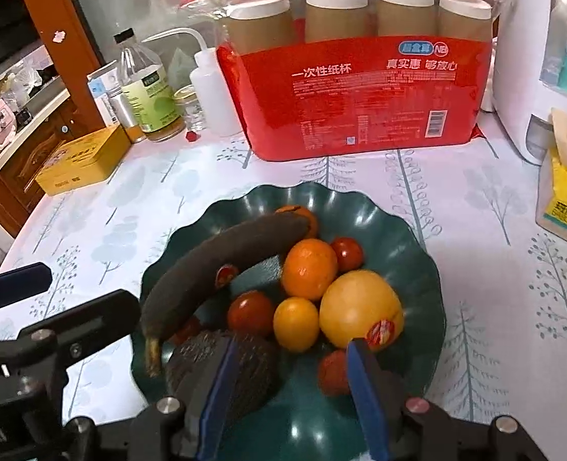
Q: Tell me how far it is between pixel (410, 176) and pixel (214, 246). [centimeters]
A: 22.0 centimeters.
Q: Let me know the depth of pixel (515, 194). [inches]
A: 10.6 inches.
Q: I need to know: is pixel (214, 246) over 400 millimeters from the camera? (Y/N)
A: N.
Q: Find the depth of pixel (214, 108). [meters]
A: 0.400 meters.
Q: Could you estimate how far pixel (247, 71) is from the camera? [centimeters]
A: 25.9 centimeters.
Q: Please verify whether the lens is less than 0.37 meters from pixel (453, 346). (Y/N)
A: Y.
